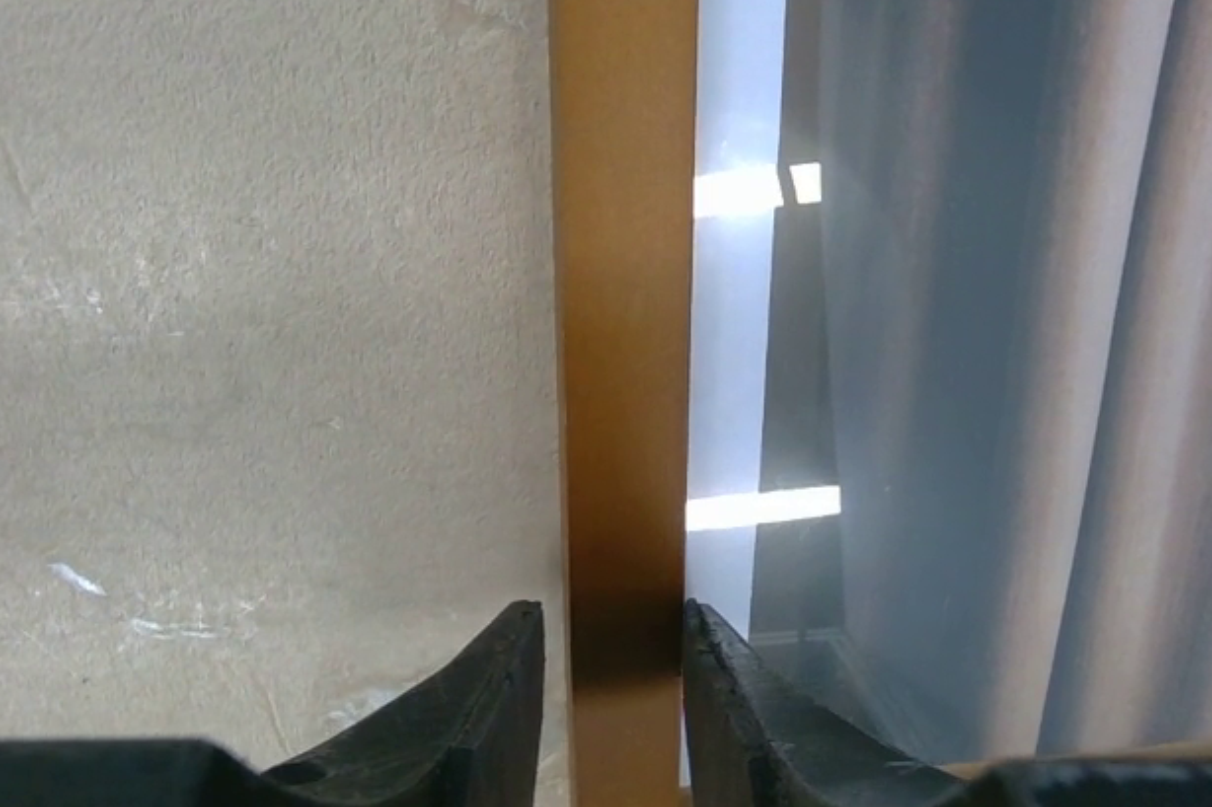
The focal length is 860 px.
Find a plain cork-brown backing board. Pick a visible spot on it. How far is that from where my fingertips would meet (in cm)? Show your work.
Where the fingertips would meet: at (613, 627), depth ≈ 14.8 cm
Plain cork-brown backing board: at (622, 30), depth ≈ 11.8 cm
Ahead = object depth - fingertip depth = 11.8 - 14.8 = -3.0 cm
Right of the fingertips ≈ 0.2 cm
Down from the fingertips ≈ -8.8 cm
Straight-line distance = sqrt(ahead^2 + right^2 + down^2) = sqrt((-3.0)^2 + 0.2^2 + (-8.8)^2) = 9.3 cm
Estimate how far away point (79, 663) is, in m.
0.156
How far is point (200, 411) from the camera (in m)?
0.144
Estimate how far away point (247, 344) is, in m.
0.141
